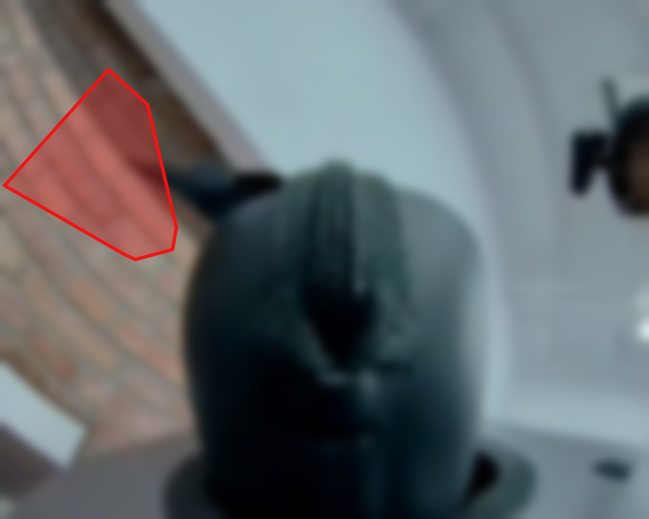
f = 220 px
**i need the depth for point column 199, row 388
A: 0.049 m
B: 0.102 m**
A

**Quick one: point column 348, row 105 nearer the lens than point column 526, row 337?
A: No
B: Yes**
B

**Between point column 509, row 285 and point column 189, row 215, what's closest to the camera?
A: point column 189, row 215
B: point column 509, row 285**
A

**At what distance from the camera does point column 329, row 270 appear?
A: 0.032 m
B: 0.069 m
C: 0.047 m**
C

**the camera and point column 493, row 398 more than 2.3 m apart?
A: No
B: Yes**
A

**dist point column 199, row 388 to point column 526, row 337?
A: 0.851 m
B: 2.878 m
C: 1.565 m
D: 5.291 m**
B

